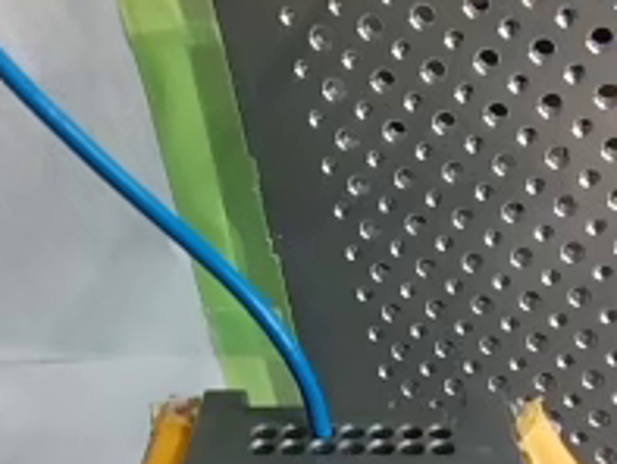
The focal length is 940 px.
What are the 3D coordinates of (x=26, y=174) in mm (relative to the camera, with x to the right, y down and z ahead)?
(-132, -27, 450)

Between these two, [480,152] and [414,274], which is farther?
[414,274]

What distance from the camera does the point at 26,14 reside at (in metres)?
0.407

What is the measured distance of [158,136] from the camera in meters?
0.408

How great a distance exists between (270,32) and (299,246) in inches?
3.60

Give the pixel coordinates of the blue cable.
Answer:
[183,230]

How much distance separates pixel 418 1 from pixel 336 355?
0.536 ft

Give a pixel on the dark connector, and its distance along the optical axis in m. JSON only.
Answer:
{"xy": [355, 456], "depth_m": 0.109}

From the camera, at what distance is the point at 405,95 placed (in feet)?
1.201

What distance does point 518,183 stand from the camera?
1.204ft

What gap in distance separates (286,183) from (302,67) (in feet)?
0.162

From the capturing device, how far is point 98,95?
0.413 metres

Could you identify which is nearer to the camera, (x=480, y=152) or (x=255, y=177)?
(x=480, y=152)

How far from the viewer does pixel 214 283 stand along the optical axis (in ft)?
1.421

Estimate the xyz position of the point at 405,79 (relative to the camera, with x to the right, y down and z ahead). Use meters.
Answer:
(0.037, -0.057, 0.363)

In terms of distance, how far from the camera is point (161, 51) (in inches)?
15.33

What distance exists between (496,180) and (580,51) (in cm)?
5.8

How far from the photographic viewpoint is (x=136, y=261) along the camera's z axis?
0.446 meters

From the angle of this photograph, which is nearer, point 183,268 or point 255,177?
point 255,177
